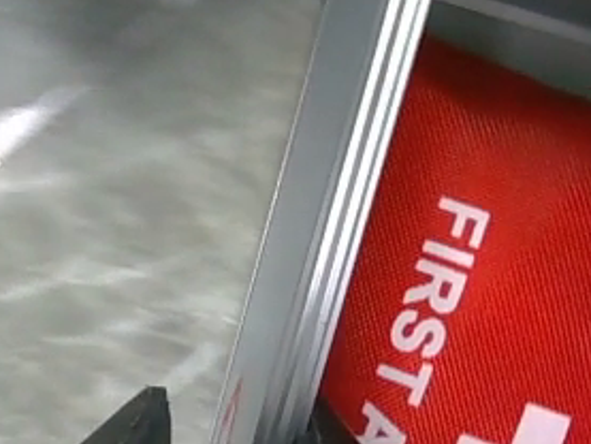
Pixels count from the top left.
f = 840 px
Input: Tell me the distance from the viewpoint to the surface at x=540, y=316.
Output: 191 millimetres
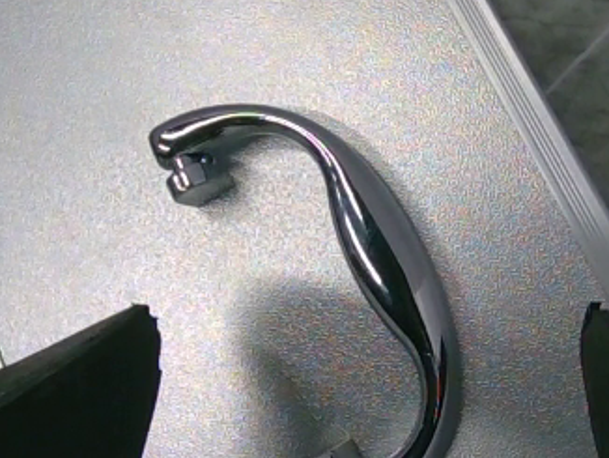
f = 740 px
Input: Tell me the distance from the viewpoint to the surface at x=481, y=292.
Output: 156 millimetres
